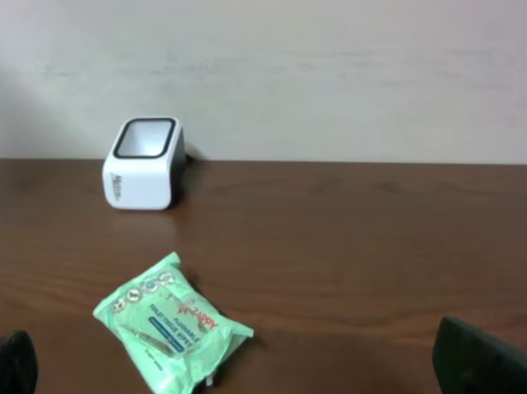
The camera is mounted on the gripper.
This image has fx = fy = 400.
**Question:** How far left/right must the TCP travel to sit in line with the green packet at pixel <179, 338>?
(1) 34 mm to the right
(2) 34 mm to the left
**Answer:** (2) 34 mm to the left

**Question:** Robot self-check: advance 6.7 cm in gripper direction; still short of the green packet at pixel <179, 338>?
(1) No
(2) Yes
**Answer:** (2) Yes

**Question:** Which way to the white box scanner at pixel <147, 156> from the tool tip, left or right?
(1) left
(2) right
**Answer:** (1) left

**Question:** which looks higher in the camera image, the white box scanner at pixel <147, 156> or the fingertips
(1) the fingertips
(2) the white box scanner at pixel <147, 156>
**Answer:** (2) the white box scanner at pixel <147, 156>

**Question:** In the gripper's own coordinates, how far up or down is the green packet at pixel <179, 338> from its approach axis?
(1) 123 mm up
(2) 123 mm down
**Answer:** (2) 123 mm down

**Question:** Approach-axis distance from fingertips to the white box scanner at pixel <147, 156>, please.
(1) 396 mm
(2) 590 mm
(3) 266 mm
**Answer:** (1) 396 mm

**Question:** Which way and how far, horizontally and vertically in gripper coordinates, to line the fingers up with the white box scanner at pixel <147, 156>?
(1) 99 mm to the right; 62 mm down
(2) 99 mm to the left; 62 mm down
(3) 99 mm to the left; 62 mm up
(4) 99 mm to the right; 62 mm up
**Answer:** (2) 99 mm to the left; 62 mm down

